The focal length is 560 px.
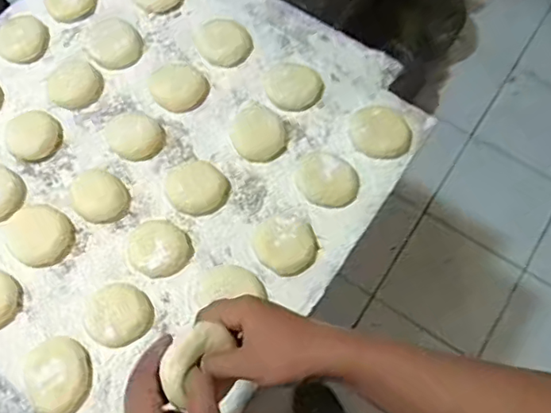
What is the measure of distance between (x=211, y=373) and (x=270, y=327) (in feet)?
0.205

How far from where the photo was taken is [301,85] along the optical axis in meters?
0.760

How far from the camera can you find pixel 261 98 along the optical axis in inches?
29.68

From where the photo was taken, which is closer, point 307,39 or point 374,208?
point 374,208

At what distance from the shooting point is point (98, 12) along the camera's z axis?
0.781 m

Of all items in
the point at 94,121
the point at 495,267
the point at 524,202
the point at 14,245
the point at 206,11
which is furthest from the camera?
the point at 524,202

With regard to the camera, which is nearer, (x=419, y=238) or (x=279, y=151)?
(x=279, y=151)

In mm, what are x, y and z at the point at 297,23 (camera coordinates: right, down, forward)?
(28, -275, 876)

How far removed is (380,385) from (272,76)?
17.81 inches

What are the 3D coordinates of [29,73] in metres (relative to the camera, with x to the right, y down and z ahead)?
(-0.330, -0.177, 0.722)

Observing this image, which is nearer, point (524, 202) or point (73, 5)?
point (73, 5)

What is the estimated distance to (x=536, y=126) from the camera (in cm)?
187.7

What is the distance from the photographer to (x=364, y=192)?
70.8 cm

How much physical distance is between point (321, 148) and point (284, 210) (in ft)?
0.319

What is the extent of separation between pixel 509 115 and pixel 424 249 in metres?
0.522

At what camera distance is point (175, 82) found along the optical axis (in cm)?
74.3

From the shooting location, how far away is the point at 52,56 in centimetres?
74.0

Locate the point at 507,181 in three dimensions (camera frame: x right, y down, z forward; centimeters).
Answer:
(72.3, -7.4, 190.4)

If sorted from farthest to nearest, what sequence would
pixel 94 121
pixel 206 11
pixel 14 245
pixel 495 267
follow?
pixel 495 267 → pixel 206 11 → pixel 94 121 → pixel 14 245

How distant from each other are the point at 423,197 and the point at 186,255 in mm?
1218

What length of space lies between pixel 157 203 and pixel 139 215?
0.027m

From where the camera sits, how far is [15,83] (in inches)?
28.18

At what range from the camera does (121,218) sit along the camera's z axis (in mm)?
662
